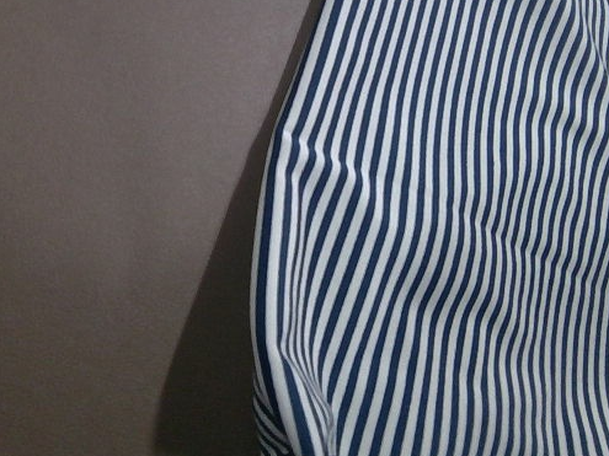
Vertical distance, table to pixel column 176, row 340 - 0.00 metres
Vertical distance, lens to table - 0.17 metres
